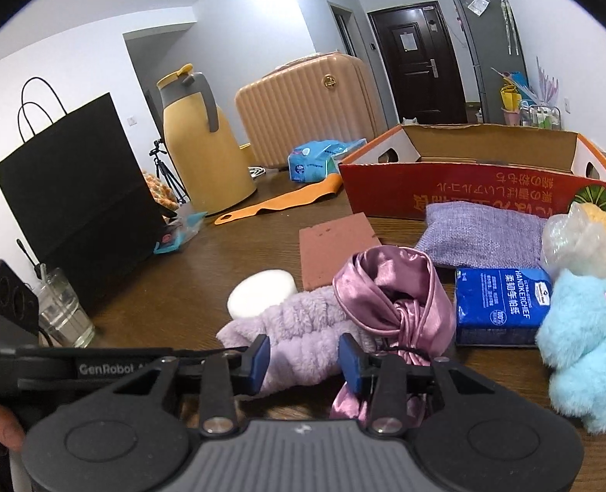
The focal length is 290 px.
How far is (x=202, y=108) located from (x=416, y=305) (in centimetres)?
51.5

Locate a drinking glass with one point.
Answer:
(63, 311)

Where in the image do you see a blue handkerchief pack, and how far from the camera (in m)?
[500, 299], 0.150 m

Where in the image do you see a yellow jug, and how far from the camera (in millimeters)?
(203, 149), 505 millimeters

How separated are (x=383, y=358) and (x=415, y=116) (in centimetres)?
493.6

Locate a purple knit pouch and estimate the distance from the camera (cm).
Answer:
(480, 234), 19.8 cm

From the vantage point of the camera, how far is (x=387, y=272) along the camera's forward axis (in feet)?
0.473

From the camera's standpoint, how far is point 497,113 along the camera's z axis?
2.164 metres

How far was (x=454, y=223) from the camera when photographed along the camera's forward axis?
0.215m

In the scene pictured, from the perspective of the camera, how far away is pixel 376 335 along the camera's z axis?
0.131 metres

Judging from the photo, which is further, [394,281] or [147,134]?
[147,134]

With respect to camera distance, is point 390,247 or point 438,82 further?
point 438,82

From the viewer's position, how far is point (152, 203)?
492 millimetres

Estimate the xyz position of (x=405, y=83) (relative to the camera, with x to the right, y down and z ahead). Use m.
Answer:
(1.624, -2.665, 3.885)

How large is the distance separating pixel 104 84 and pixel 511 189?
309.6 centimetres

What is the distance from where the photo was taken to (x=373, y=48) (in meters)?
3.622

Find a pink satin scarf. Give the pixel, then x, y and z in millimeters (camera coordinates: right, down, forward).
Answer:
(387, 288), at (44, 21, 142)

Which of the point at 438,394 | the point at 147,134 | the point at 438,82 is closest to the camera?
the point at 438,394

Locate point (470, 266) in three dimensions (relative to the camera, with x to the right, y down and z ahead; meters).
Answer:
(0.125, 0.013, 0.189)

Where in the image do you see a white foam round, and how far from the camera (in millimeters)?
[261, 292], 228 millimeters

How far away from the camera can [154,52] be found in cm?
306.2

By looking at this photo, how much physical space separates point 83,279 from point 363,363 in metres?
0.495

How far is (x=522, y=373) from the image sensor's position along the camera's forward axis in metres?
0.124
